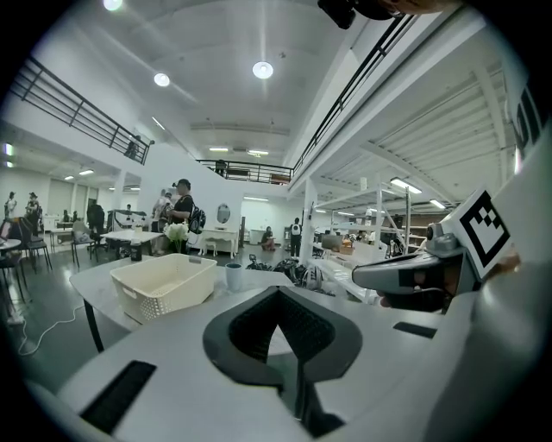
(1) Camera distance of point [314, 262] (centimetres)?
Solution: 268.7 centimetres
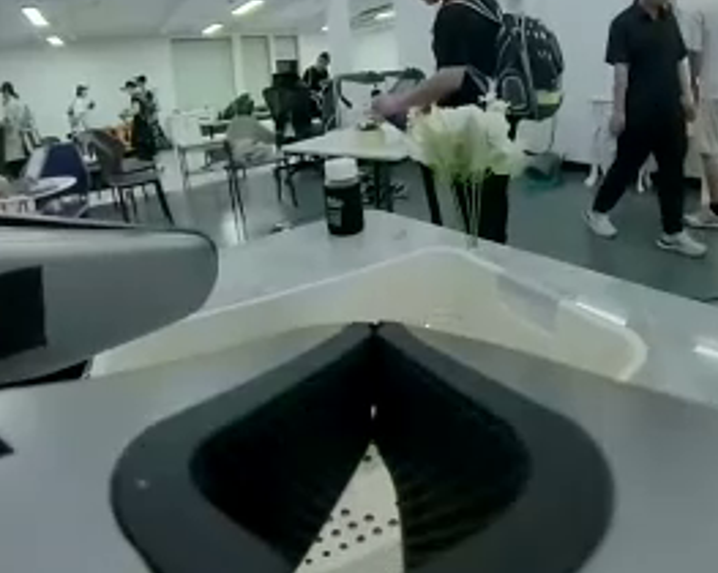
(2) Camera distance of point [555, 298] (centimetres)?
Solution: 34.0 centimetres
